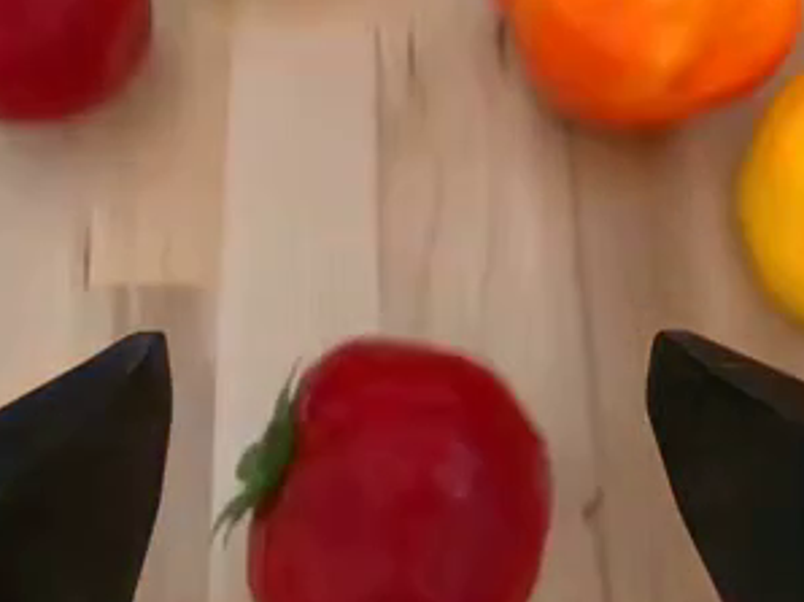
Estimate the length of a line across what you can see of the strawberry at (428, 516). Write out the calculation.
Actual span ≈ 6.4 cm
Edges: (245, 455), (544, 555)
Span in pixels = sqrt((544 - 245)^2 + (555 - 455)^2) = 315 px
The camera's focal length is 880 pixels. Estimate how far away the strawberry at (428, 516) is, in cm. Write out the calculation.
Distance = focal length * actual span / span in pixels = 880 * 6.4 / 315 = 17.9 cm
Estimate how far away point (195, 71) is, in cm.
26.5
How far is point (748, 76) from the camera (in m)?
0.21
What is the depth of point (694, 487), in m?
0.10
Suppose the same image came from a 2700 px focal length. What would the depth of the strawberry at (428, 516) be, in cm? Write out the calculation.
Distance = focal length * actual span / span in pixels = 2700 * 6.4 / 315 = 54.9 cm
